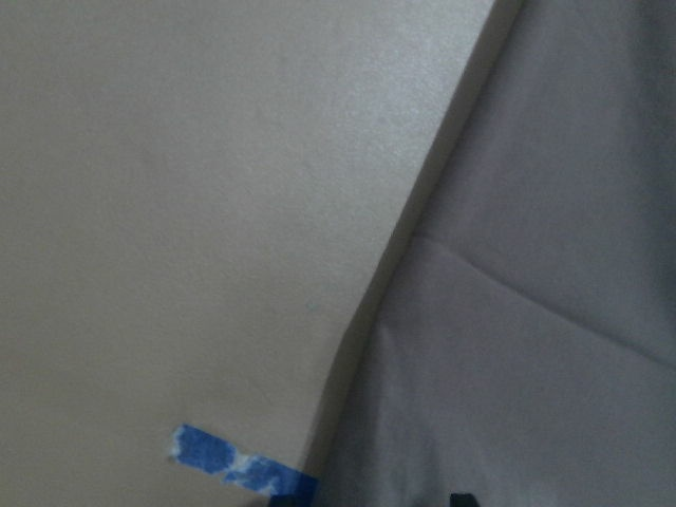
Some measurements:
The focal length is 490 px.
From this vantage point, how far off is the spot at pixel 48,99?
It's 12.4 cm away.
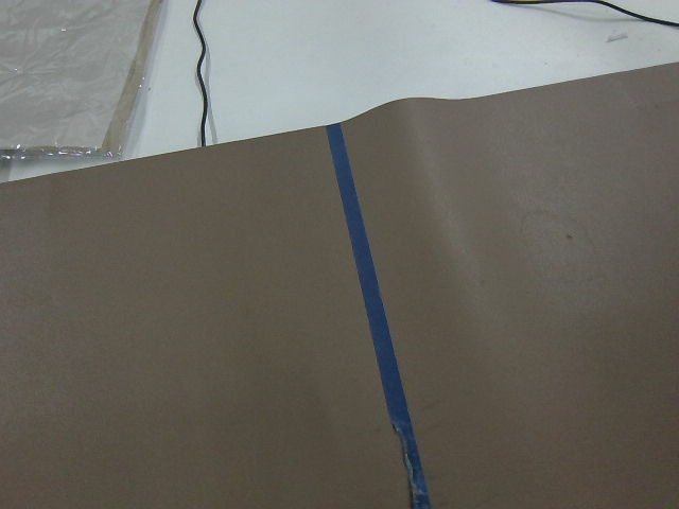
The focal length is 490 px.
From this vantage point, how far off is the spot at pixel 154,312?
It's 28.6 cm away.
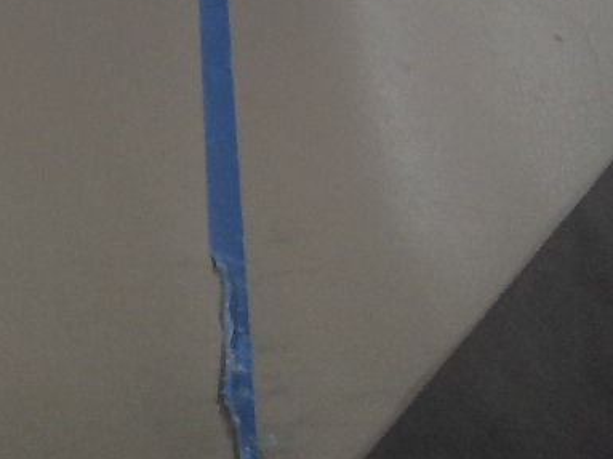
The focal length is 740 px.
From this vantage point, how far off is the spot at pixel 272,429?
It's 19.2 cm away.
